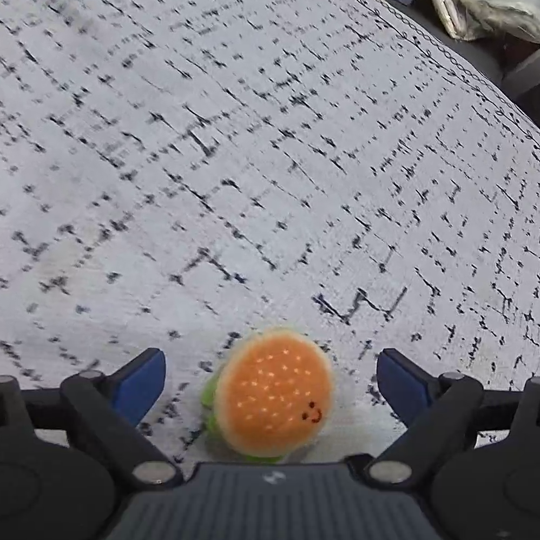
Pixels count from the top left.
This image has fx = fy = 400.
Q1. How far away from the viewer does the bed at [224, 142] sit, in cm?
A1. 23.6 centimetres

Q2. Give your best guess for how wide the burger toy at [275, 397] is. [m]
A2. 0.048 metres

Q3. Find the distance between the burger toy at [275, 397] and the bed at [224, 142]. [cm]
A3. 15.3 centimetres

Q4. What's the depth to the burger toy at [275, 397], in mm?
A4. 154 millimetres

